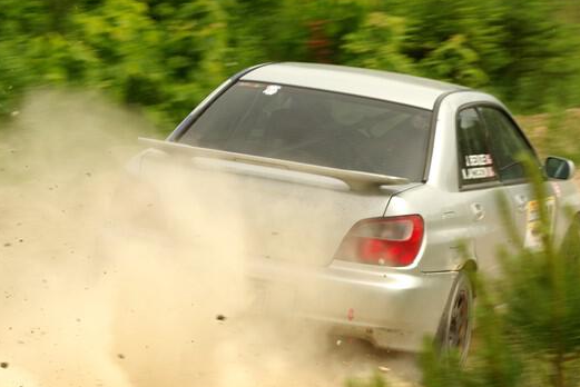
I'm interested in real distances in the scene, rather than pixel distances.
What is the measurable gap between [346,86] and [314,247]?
208 centimetres

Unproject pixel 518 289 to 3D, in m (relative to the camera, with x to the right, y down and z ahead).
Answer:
(0.59, 0.25, 6.52)

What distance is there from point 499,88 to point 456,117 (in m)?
15.7

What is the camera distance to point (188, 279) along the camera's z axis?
38.6ft

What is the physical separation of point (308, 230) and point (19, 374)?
1.75 meters

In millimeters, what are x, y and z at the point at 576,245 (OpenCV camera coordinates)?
(736, 133, 6475)

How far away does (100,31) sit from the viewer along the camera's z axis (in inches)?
874

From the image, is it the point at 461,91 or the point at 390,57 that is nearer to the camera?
the point at 461,91

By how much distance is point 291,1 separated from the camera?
81.8 ft

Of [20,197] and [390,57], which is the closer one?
[20,197]

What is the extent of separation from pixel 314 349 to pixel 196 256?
2.32ft

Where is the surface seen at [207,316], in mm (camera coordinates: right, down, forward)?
(-381, 569, 11649)

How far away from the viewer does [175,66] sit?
74.4 ft

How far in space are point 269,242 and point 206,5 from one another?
38.6ft

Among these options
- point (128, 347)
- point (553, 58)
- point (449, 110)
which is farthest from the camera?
point (553, 58)

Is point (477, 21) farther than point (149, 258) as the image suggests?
Yes

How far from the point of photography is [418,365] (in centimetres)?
680

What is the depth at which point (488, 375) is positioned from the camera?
6.63m

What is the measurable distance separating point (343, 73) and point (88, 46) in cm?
829

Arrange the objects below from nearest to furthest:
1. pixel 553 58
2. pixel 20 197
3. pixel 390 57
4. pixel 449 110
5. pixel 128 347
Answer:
pixel 128 347
pixel 449 110
pixel 20 197
pixel 390 57
pixel 553 58

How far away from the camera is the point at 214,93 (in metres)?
14.1

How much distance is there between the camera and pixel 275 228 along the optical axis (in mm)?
11819

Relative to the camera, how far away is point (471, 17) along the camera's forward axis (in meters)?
28.1
